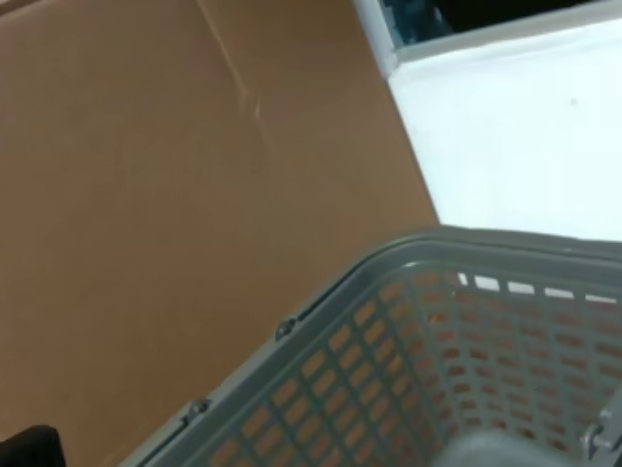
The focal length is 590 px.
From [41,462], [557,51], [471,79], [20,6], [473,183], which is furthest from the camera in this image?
[473,183]

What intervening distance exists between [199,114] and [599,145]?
0.443m

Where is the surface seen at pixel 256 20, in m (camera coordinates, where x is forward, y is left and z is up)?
(0.652, 0.058, 0.230)

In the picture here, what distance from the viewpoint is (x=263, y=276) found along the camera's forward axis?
667 mm

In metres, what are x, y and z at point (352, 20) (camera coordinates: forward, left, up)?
(0.751, -0.054, 0.267)

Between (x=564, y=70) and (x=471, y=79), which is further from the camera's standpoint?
(x=471, y=79)

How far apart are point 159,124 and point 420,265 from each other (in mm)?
284

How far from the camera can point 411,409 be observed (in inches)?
23.33

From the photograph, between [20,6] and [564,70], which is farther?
[564,70]

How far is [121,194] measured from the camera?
1.828 feet

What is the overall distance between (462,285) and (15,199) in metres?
0.390

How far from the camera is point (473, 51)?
702 millimetres

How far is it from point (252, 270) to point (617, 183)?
43.2 centimetres

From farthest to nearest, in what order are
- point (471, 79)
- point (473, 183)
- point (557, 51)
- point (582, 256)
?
point (473, 183) > point (471, 79) > point (557, 51) > point (582, 256)

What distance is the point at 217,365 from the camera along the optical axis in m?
0.631

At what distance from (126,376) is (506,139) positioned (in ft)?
1.700

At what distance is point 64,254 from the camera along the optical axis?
52.5 cm

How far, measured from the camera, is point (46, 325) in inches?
20.33

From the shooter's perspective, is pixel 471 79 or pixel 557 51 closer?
pixel 557 51

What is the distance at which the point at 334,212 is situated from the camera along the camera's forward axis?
738mm

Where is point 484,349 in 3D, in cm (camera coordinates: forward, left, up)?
(55.9, -16.7, -11.1)

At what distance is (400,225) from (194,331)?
0.342 meters

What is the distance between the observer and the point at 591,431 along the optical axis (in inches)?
11.73
